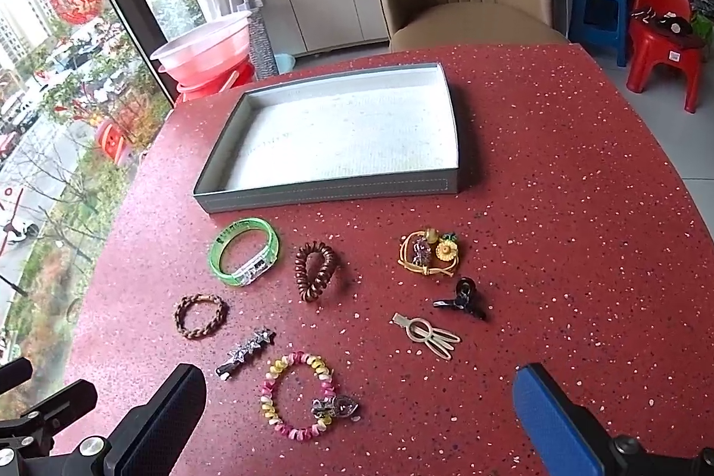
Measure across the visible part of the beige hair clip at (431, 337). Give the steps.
Physical size ≈ 5.4 cm
Edge pixels: (394, 316), (453, 349)
Size in pixels = √((453 − 394)² + (349 − 316)²) = 68 px
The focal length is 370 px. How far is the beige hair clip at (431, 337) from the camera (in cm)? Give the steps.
Distance = focal length × physical size ÷ size in pixels = 370 × 5.4 ÷ 68 = 29.4 cm
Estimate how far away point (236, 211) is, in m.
0.40
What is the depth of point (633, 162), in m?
0.33
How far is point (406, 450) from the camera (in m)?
0.24
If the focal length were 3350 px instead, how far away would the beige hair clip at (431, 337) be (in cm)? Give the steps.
Distance = focal length × physical size ÷ size in pixels = 3350 × 5.4 ÷ 68 = 266.0 cm
